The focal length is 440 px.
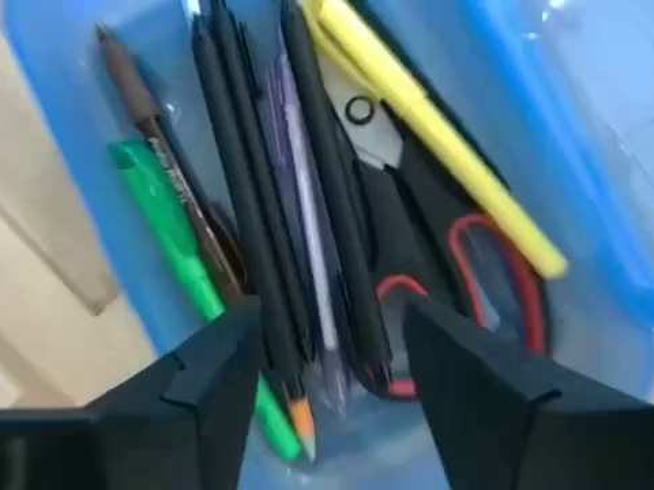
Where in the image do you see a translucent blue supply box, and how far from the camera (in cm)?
(604, 204), 17.5 cm

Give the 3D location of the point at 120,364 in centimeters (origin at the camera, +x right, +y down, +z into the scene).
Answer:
(-8.4, 4.9, 17.7)

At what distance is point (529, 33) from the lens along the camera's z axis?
177mm

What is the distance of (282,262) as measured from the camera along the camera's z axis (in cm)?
16.5

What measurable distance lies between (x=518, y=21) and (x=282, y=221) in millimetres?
121

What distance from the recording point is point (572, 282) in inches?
6.87

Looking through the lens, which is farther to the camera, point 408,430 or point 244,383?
point 408,430

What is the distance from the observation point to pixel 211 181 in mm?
174

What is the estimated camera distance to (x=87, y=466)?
3.5 centimetres

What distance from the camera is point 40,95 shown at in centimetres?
17.6

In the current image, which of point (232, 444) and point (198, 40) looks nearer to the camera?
point (232, 444)

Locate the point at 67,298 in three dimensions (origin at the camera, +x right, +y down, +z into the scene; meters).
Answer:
(-0.108, 0.022, 0.178)

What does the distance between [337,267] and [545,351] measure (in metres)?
0.09

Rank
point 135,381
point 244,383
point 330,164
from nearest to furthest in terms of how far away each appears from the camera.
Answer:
point 135,381 < point 244,383 < point 330,164

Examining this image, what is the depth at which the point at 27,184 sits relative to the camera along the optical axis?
17.8 cm

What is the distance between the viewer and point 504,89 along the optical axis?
17.6 centimetres

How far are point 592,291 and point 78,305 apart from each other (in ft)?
0.67

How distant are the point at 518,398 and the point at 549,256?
0.376 feet
